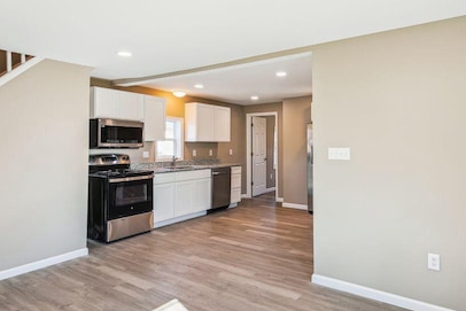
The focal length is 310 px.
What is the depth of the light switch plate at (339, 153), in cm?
290.6
